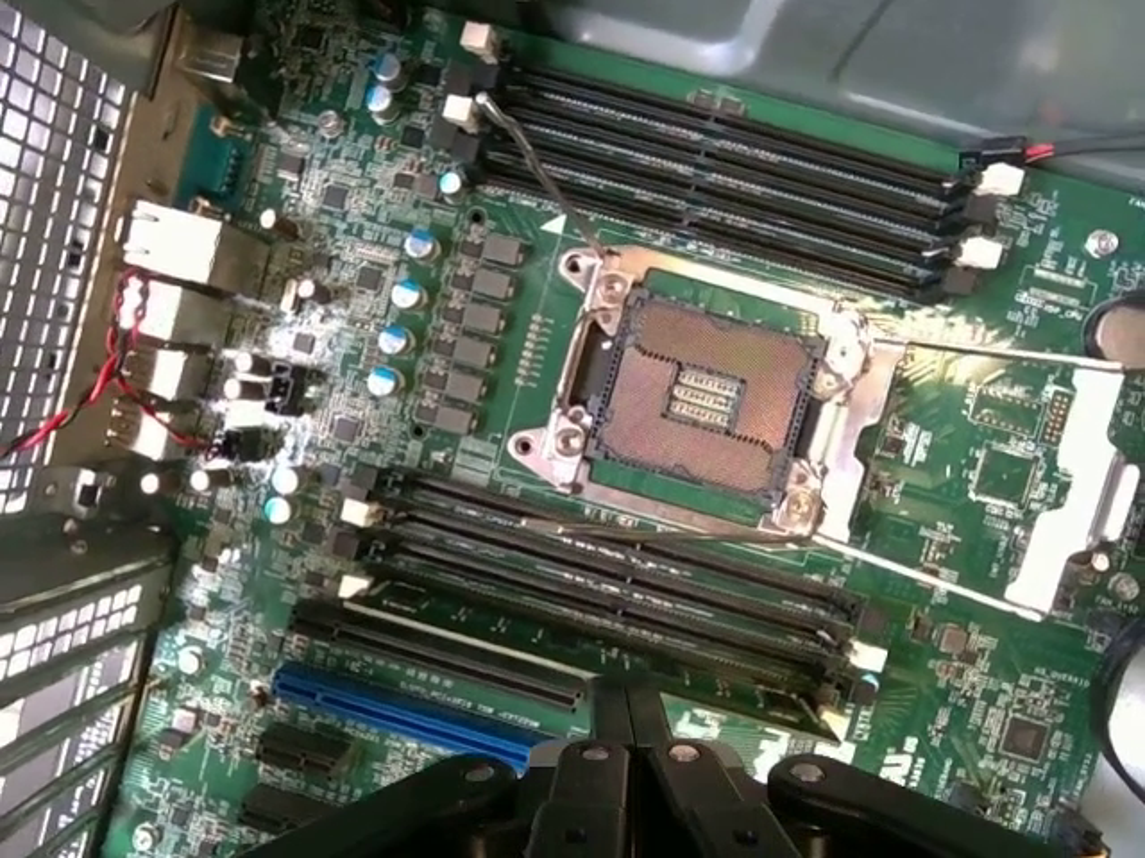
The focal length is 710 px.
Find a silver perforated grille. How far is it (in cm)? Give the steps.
Pixel: (61, 108)
Endpoints: (62, 43), (62, 394)
Apparent span = 394 − 43 = 351 px
Physical span ≈ 8.2 cm
Distance = focal length × physical span ÷ apparent span = 710 × 8.2 ÷ 351 = 16.6 cm
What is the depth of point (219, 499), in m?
0.22
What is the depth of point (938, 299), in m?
0.20
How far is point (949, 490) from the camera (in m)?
0.21
